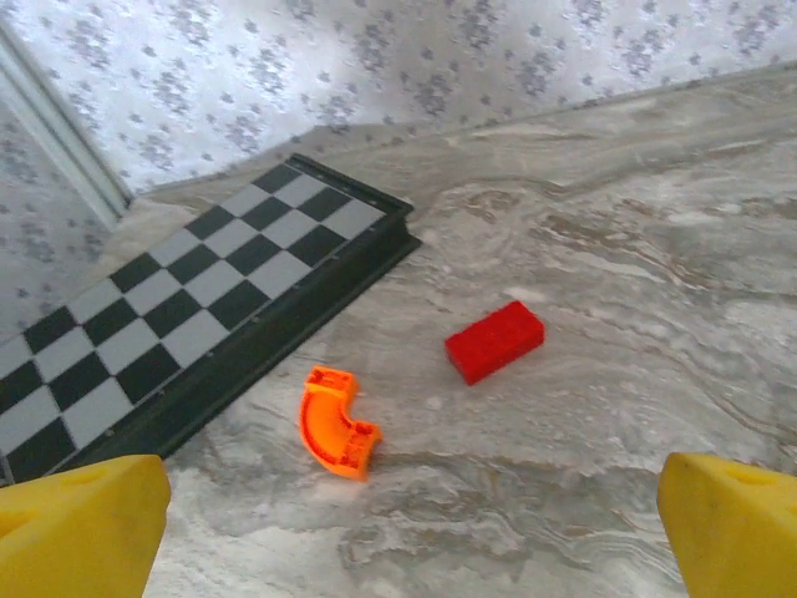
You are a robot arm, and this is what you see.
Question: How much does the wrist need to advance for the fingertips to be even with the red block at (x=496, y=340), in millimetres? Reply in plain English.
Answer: The fingertips would come level with the red block at (x=496, y=340) after a forward move of 218 millimetres.

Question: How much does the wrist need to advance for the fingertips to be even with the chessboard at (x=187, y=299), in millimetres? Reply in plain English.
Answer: The fingertips would come level with the chessboard at (x=187, y=299) after a forward move of 282 millimetres.

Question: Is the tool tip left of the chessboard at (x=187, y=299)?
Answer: Nope

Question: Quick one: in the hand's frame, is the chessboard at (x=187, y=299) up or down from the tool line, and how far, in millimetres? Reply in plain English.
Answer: The up/down offset of the chessboard at (x=187, y=299) from the tool axis, in the tool frame, is 97 millimetres down.

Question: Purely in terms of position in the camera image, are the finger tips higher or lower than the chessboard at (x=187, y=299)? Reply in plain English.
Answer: The finger tips are lower in the camera image.

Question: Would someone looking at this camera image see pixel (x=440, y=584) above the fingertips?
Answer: Nope.

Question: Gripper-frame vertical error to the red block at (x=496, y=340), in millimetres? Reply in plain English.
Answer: For the arm to point straight at the red block at (x=496, y=340), its up/down shift in the end effector's frame is 95 millimetres down.

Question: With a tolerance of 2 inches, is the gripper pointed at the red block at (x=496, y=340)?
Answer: Nope

